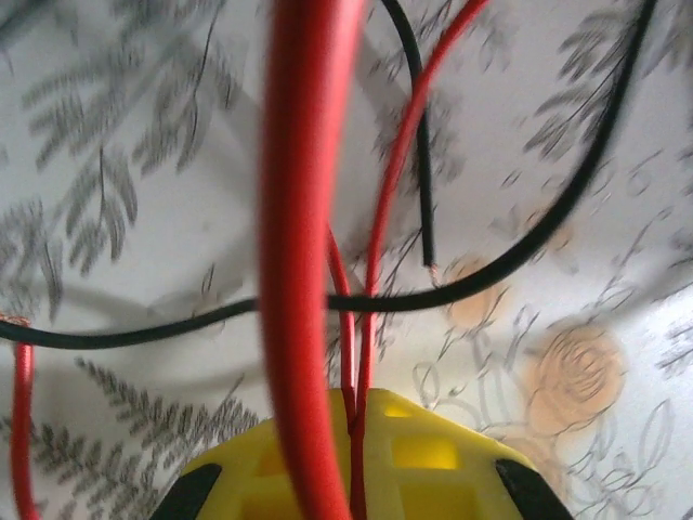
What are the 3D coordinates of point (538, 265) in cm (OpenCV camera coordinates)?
(5.0, 0.1, 11.2)

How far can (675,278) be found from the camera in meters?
0.118

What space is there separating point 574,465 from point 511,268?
0.058 m

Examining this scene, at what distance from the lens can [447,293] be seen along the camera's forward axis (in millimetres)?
108

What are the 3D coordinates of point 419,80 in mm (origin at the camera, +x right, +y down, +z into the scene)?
(17, -45, 105)

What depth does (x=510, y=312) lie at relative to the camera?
111 millimetres

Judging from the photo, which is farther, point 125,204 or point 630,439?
point 630,439

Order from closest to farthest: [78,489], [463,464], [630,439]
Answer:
1. [463,464]
2. [78,489]
3. [630,439]

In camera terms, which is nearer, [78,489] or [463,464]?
[463,464]

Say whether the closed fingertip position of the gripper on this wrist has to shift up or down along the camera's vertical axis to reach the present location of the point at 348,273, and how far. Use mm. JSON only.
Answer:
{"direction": "up", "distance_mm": 31}

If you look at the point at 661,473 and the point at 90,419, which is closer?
the point at 90,419

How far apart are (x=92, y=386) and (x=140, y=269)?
0.029 meters

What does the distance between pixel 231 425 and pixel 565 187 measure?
10.5cm

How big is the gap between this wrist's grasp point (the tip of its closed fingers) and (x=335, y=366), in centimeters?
1.4

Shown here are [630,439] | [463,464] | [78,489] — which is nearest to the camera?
[463,464]

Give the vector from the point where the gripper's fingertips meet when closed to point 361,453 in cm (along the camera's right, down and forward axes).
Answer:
(0.0, -0.4, -2.8)

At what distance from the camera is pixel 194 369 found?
3.90 inches

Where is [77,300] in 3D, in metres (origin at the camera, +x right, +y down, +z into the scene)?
(-0.062, 0.009, 0.095)

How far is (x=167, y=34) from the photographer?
0.096 metres

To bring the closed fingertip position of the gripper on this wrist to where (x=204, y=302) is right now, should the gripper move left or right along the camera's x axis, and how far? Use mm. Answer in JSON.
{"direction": "left", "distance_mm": 36}

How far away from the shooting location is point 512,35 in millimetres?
109

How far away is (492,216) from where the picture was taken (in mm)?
109

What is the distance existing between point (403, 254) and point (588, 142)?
60 mm

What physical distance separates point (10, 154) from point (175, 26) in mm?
46

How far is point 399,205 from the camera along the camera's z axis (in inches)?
4.15

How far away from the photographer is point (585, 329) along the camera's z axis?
0.114 metres

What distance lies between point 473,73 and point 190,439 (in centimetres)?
11.4
